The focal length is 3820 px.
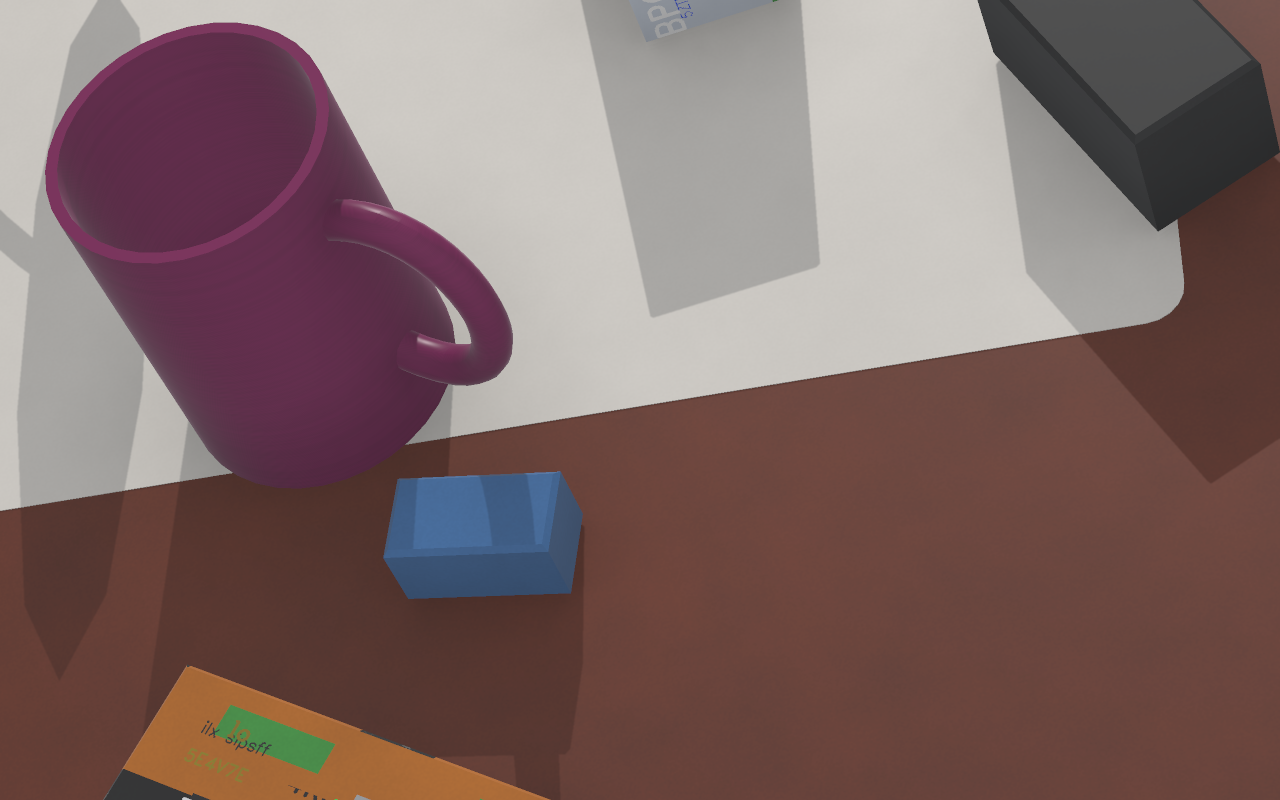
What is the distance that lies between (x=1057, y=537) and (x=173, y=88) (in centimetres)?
23.7

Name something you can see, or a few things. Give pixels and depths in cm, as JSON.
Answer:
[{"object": "block", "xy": [483, 535], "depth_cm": 89.4}]

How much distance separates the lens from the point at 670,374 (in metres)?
0.93

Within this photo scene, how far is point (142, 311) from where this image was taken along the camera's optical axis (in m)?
0.89

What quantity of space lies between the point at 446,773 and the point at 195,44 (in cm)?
20.8

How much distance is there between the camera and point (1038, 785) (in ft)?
2.77

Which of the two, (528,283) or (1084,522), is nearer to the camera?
(1084,522)

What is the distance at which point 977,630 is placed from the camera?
0.87m

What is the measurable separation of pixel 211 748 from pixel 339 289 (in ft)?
0.43

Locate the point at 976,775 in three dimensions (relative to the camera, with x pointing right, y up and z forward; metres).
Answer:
(0.075, -0.083, 0.848)

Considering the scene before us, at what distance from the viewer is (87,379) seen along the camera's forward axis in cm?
98.2

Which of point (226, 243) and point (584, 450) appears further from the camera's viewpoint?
point (584, 450)

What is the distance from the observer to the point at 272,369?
35.54 inches

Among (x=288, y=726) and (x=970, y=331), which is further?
(x=970, y=331)

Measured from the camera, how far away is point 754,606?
2.916 ft

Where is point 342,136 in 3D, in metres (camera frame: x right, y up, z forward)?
(-0.069, 0.061, 0.887)

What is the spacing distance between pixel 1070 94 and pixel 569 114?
0.465ft

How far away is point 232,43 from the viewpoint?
90.6 cm
